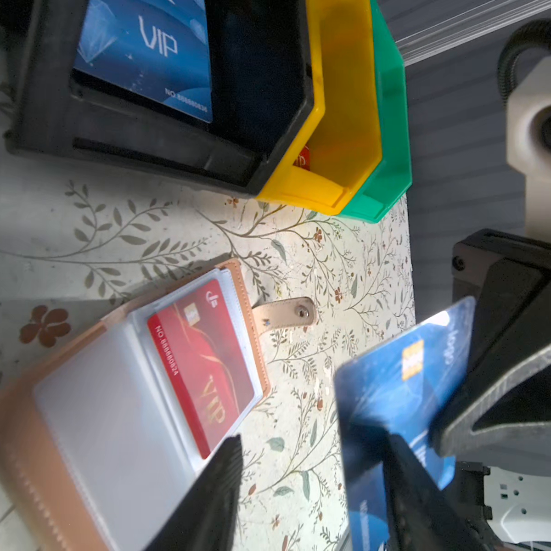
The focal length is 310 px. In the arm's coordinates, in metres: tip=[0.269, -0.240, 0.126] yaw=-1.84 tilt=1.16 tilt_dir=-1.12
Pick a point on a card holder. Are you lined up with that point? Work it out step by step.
Card holder: pixel (12, 431)
Spot straight below the gripper: (310, 450)
Error right in the image ≈ -0.038 m
Error up in the image ≈ 0.000 m
Image right, in the arm's axes = (cos(yaw), sin(yaw)) = (cos(-1.84), sin(-1.84)) = (-0.266, -0.964)
Image up, in the arm's axes = (-sin(yaw), cos(yaw)) = (0.964, -0.266)
Move = error right · image right + error up · image up = -0.038 · (-0.266, -0.964) + 0.000 · (0.964, -0.266) = (0.010, 0.037) m
Target = tip + move = (0.269, -0.240) + (0.010, 0.037) = (0.279, -0.203) m
Length of the move = √(0.010² + 0.037²) = 0.038 m
Lined up (within 0.02 m)? 0.038 ≥ 0.02, so no
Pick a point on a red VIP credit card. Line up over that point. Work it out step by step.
Red VIP credit card: pixel (192, 328)
Spot straight below the gripper: (310, 450)
Error right in the image ≈ 0.031 m, after correcting for the viewing angle (in raw pixels, the point is left of the landing spot)
Error up in the image ≈ 0.037 m
Image right, in the arm's axes = (cos(yaw), sin(yaw)) = (cos(-1.84), sin(-1.84)) = (-0.266, -0.964)
Image up, in the arm's axes = (-sin(yaw), cos(yaw)) = (0.964, -0.266)
Move = error right · image right + error up · image up = 0.031 · (-0.266, -0.964) + 0.037 · (0.964, -0.266) = (0.027, -0.040) m
Target = tip + move = (0.269, -0.240) + (0.027, -0.040) = (0.296, -0.280) m
Length of the move = √(0.027² + (-0.040)²) = 0.048 m
Lined up already (within 0.02 m)? 0.048 ≥ 0.02, so no
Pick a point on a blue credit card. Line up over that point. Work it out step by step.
Blue credit card: pixel (143, 47)
Spot straight below the gripper: (310, 450)
Error right in the image ≈ -0.019 m
Error up in the image ≈ 0.160 m
Image right, in the arm's axes = (cos(yaw), sin(yaw)) = (cos(-1.84), sin(-1.84)) = (-0.266, -0.964)
Image up, in the arm's axes = (-sin(yaw), cos(yaw)) = (0.964, -0.266)
Move = error right · image right + error up · image up = -0.019 · (-0.266, -0.964) + 0.160 · (0.964, -0.266) = (0.159, -0.024) m
Target = tip + move = (0.269, -0.240) + (0.159, -0.024) = (0.428, -0.264) m
Length of the move = √(0.159² + (-0.024)²) = 0.161 m
Lined up already (within 0.02 m)? 0.161 ≥ 0.02, so no
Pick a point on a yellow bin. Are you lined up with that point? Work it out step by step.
Yellow bin: pixel (345, 140)
Spot straight below the gripper: (310, 450)
Error right in the image ≈ 0.141 m
Error up in the image ≈ 0.189 m
Image right, in the arm's axes = (cos(yaw), sin(yaw)) = (cos(-1.84), sin(-1.84)) = (-0.266, -0.964)
Image up, in the arm's axes = (-sin(yaw), cos(yaw)) = (0.964, -0.266)
Move = error right · image right + error up · image up = 0.141 · (-0.266, -0.964) + 0.189 · (0.964, -0.266) = (0.145, -0.186) m
Target = tip + move = (0.269, -0.240) + (0.145, -0.186) = (0.414, -0.426) m
Length of the move = √(0.145² + (-0.186)²) = 0.236 m
Lined up (within 0.02 m)? 0.236 ≥ 0.02, so no
